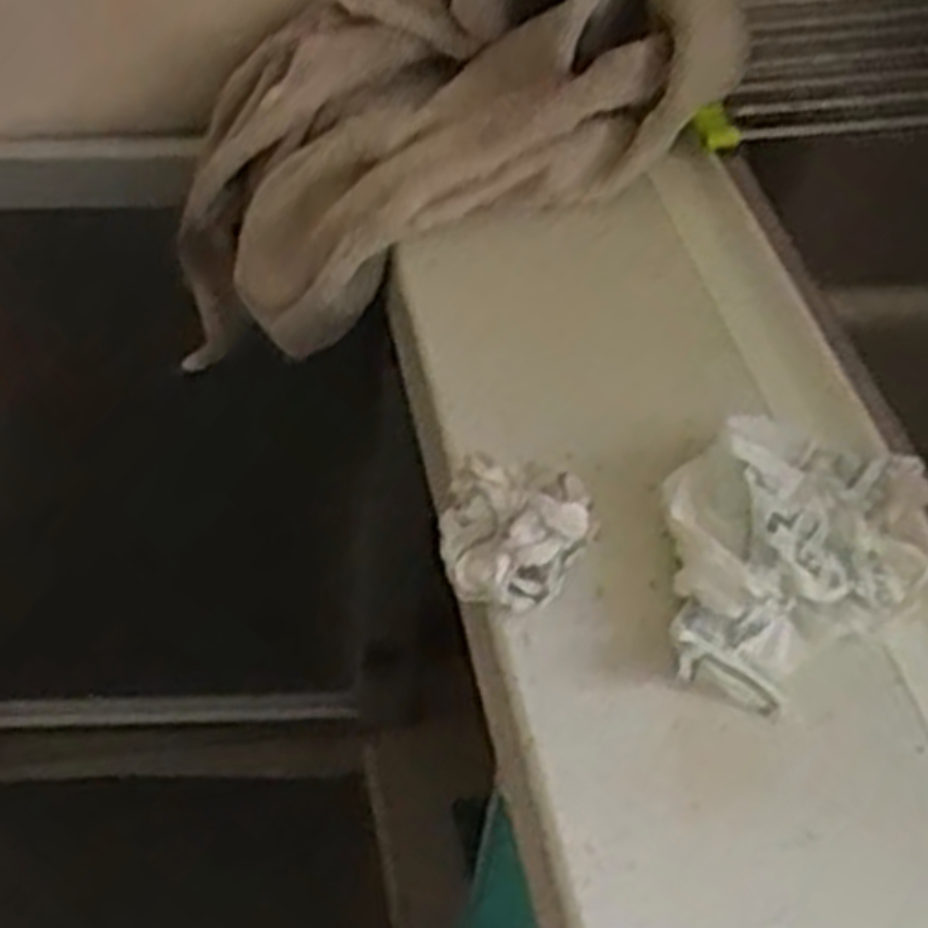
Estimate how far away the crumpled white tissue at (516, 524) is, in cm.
54.3
